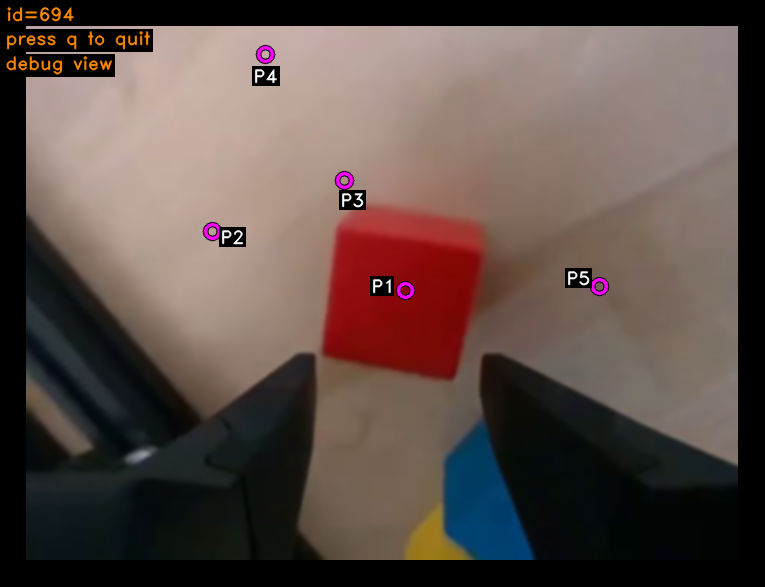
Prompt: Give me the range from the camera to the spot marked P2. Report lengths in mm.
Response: 128 millimeters

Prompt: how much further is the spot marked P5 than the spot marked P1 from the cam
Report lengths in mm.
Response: 25 millimeters

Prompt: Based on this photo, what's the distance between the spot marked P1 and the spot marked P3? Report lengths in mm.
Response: 39 millimeters

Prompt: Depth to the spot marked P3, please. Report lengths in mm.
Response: 120 millimeters

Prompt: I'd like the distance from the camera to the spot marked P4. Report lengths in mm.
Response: 113 millimeters

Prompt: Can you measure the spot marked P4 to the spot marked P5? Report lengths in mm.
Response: 99 millimeters

